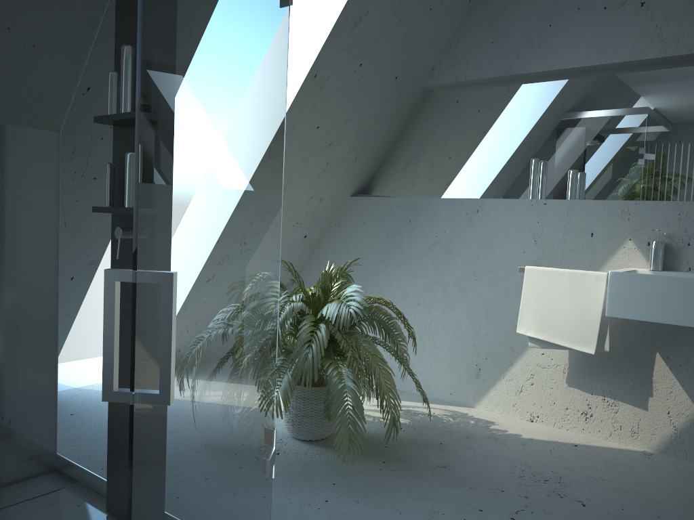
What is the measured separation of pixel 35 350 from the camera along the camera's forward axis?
7.76ft

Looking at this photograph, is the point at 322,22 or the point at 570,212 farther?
the point at 570,212

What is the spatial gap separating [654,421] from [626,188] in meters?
1.17

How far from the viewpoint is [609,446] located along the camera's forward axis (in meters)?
2.99

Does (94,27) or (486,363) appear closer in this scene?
(94,27)

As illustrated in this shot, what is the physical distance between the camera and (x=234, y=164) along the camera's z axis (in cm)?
107

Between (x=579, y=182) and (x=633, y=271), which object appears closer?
(x=633, y=271)

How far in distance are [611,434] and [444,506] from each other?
4.10ft

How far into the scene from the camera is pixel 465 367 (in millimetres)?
3551

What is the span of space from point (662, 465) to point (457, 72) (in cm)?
234

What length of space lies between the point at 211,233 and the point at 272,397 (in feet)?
2.59

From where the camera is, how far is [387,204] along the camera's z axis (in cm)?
386

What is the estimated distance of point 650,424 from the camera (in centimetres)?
295

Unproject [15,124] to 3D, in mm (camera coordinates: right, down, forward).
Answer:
(-1235, -507, 2242)

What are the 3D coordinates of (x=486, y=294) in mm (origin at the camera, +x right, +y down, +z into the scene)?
(802, 201, 3462)

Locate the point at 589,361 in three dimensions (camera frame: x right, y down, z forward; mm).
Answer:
(1260, 529, 3116)

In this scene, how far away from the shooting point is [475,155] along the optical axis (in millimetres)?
3609

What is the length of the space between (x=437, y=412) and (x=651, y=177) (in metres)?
1.69

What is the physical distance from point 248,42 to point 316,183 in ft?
8.43

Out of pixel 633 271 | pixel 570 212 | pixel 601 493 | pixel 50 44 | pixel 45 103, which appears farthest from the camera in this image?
pixel 570 212

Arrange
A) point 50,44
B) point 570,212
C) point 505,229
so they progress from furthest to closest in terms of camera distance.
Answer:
point 505,229 > point 570,212 > point 50,44

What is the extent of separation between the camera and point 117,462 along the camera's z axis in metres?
2.07

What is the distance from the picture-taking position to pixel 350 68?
3.19 meters
